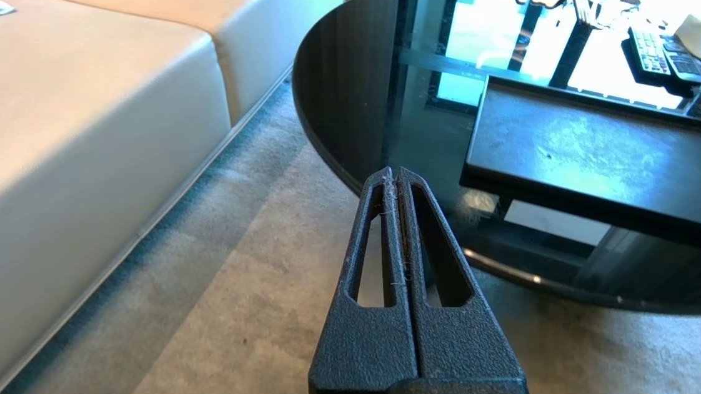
distant one of the spot at pixel <643, 97>, the spot at pixel <185, 335>: the spot at pixel <185, 335>
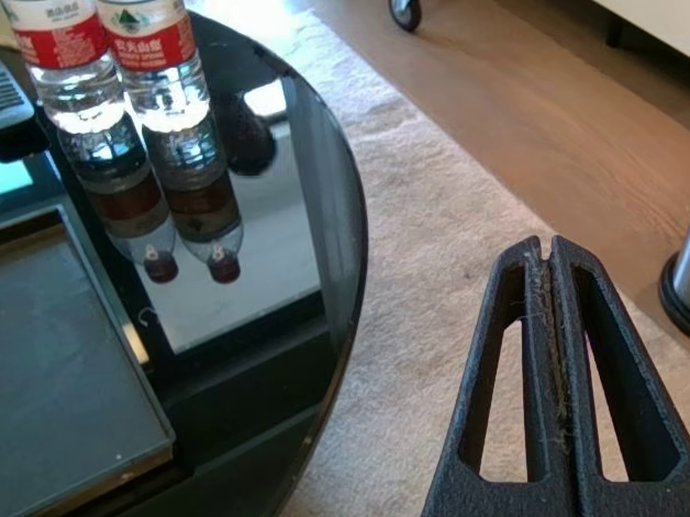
distant one of the spot at pixel <0, 240>, the spot at pixel <109, 394>: the spot at pixel <0, 240>
